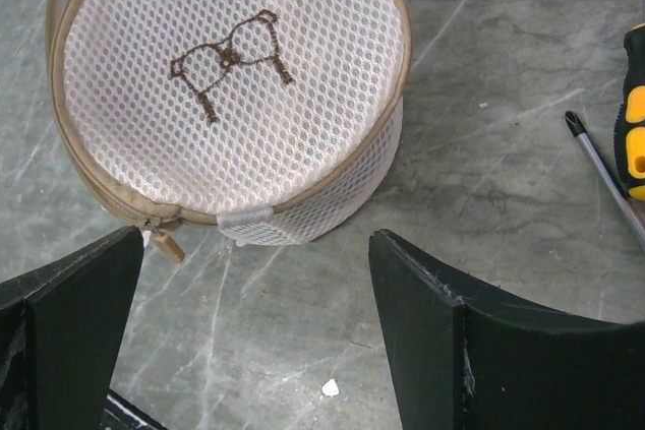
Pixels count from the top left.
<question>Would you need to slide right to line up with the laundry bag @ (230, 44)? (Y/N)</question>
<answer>N</answer>
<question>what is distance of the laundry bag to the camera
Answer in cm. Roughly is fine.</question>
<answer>20</answer>
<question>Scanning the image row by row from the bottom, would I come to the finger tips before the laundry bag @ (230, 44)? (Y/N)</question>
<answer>Y</answer>
